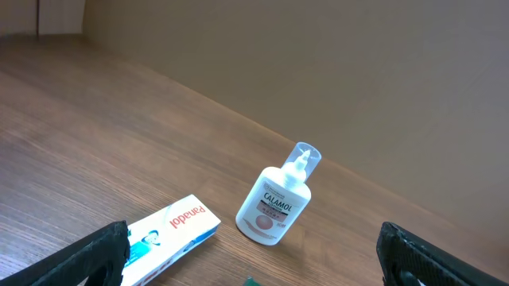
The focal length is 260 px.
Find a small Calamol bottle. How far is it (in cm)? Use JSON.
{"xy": [278, 202], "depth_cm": 28.7}
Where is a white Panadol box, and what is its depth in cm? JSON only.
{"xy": [171, 235], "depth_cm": 24.5}
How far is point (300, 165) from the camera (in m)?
0.27
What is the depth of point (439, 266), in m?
0.06
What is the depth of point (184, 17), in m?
0.56
